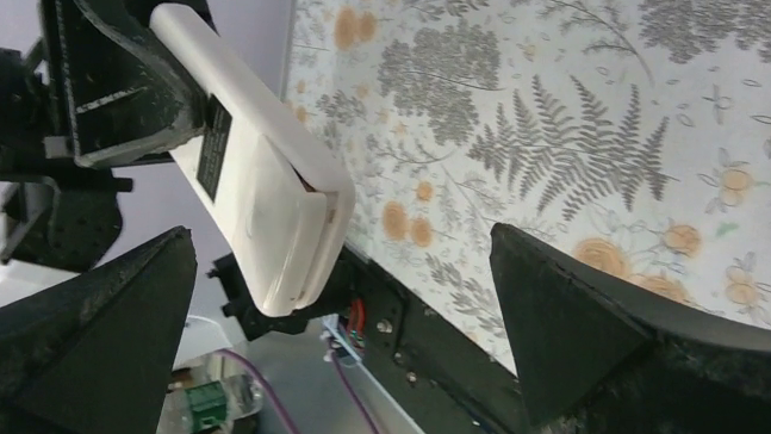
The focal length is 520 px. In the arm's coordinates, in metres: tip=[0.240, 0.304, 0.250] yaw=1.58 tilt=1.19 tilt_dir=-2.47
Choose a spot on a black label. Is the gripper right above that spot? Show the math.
Black label: pixel (219, 119)
Going straight down, the gripper lands at: (342, 237)
Error right in the picture ≈ -0.045 m
Error up in the picture ≈ 0.035 m
Picture right, in the arm's axes = (cos(yaw), sin(yaw)) = (cos(1.58), sin(1.58)) = (-0.009, 1.000)
Picture up, in the arm's axes = (-sin(yaw), cos(yaw)) = (-1.000, -0.009)
Move = error right × picture right + error up × picture up = -0.045 × (-0.009, 1.000) + 0.035 × (-1.000, -0.009) = (-0.035, -0.045) m
Goal = tip + move = (0.240, 0.304) + (-0.035, -0.045) = (0.205, 0.259) m
Distance to move = √((-0.035)² + (-0.045)²) = 0.057 m
Lined up (within 0.02 m)? 0.057 ≥ 0.02, so no
